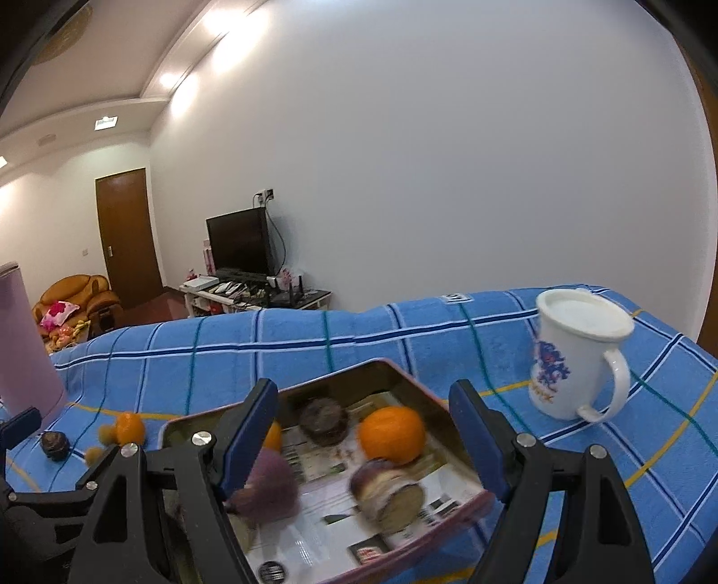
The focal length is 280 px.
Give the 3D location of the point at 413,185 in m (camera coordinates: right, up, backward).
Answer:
(0.228, 0.555, -1.135)

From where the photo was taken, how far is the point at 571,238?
825 mm

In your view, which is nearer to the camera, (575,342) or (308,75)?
(575,342)

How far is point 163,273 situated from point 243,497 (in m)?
4.636

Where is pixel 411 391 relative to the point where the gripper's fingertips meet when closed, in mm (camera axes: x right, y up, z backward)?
(38, -28, -80)

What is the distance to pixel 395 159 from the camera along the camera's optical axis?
3.712 feet

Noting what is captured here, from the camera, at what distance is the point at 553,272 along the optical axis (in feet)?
3.009

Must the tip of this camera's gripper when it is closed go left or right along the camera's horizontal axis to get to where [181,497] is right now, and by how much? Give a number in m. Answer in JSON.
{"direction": "left", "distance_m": 0.045}

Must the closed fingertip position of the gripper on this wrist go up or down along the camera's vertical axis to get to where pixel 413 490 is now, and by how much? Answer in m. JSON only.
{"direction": "down", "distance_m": 0.066}

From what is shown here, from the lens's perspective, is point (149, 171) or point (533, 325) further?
point (149, 171)

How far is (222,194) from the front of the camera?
1.947m

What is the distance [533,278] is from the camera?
0.978 metres

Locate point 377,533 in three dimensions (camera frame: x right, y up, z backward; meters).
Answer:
(0.009, -0.137, -0.128)

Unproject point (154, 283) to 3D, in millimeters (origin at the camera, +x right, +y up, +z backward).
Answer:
(-3268, 408, -3400)

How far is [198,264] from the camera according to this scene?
2.593 meters

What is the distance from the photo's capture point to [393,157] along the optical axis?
3.714 feet

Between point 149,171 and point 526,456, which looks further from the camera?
point 149,171

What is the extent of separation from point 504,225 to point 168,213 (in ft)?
12.150

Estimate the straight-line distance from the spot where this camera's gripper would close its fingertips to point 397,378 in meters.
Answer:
0.101

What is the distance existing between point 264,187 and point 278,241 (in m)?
0.395

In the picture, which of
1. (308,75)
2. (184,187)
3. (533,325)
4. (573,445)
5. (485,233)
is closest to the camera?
(573,445)

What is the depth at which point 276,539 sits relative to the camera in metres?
0.123

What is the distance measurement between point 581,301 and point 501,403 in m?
0.129

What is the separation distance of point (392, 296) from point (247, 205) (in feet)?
4.226

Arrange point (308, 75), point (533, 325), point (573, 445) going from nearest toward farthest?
point (573, 445), point (533, 325), point (308, 75)

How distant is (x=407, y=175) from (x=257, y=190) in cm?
111.7

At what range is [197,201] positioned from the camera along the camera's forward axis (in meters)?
2.220
